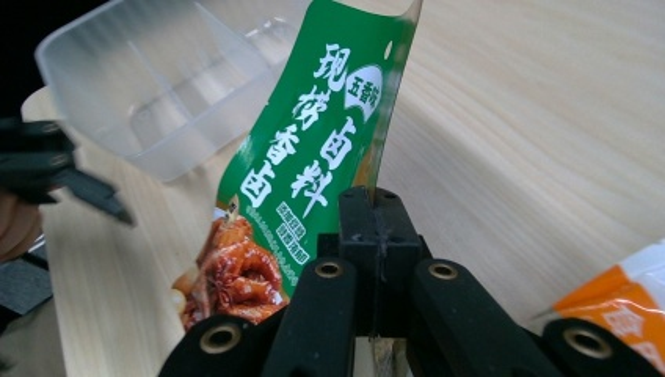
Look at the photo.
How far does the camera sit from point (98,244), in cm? around 28.5 centimetres
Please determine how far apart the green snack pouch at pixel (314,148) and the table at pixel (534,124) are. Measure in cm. around 19.6 centimetres
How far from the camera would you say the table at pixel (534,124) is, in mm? around 269 millimetres
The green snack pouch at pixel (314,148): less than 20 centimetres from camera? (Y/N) Y
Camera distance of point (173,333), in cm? around 23.4 centimetres
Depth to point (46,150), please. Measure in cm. around 19.3 centimetres
